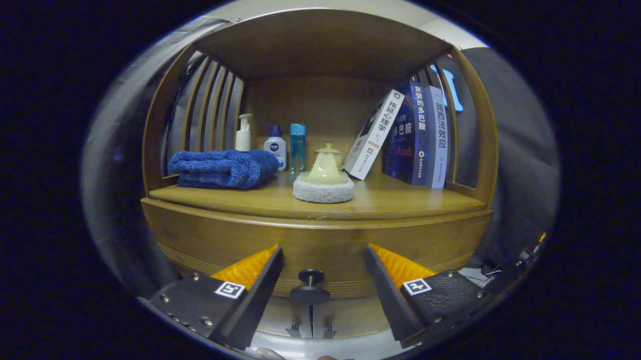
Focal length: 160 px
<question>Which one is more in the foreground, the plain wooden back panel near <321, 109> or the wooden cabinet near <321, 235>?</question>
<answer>The wooden cabinet is closer to the camera.</answer>
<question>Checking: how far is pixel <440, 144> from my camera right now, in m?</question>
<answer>Close to 0.252 meters.</answer>
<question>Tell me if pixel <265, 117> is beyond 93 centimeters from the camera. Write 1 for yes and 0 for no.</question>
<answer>0</answer>
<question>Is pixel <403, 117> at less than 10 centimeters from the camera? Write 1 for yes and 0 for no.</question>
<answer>0</answer>
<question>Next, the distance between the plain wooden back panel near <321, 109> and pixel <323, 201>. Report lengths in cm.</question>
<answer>My estimate is 39.8 centimeters.</answer>
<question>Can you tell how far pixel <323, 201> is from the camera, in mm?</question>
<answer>That's 173 millimeters.</answer>
